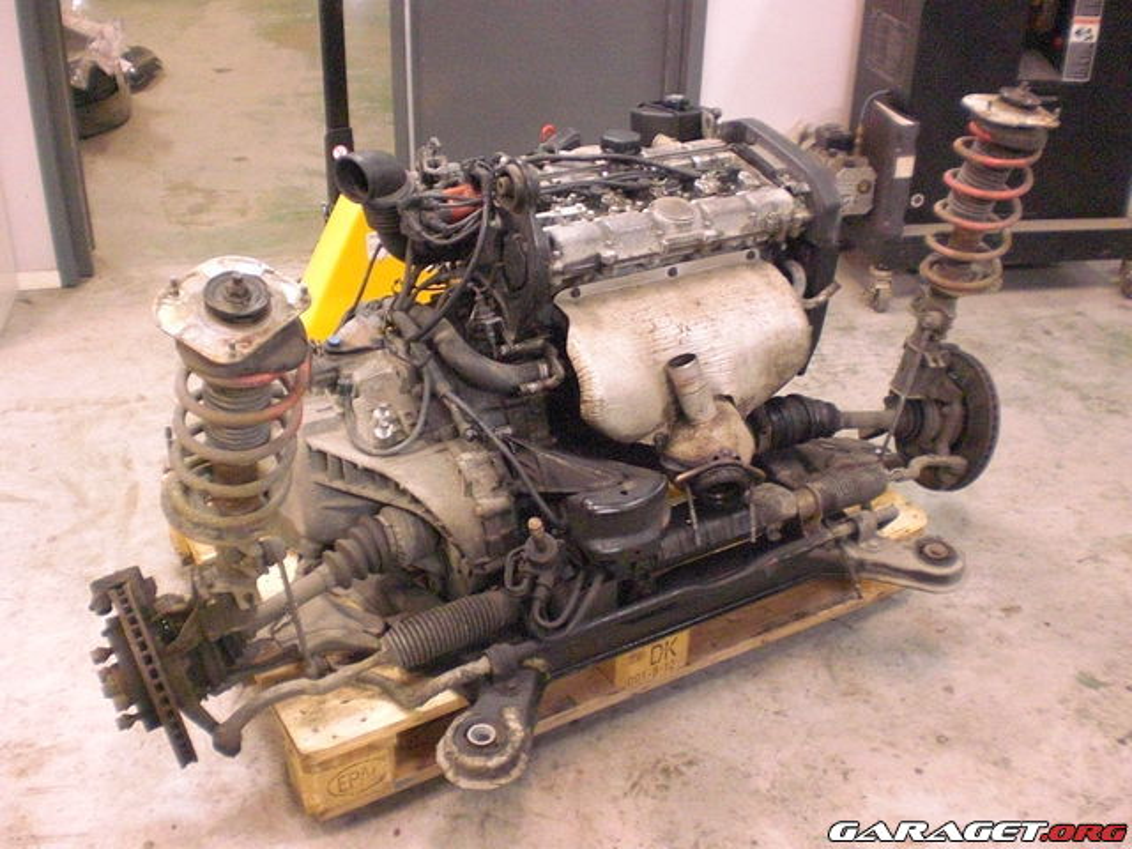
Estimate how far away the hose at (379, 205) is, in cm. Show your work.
Opposite edges: (334, 159), (406, 249)
Real size ~ 17.4 cm
Size in pixels = sqrt((406 - 334)**2 + (249 - 159)**2) = 115 px
Focal length ~ 1180 px
Depth = focal length * real size / size in pixels = 1180 * 17.4 / 115 = 178.5 cm
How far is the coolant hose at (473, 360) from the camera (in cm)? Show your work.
Opposite edges: (406, 314), (558, 382)
Real size ~ 26.1 cm
Size in pixels = sqrt((558 - 406)**2 + (382 - 314)**2) = 167 px
Depth = focal length * real size / size in pixels = 1180 * 26.1 / 167 = 184.4 cm
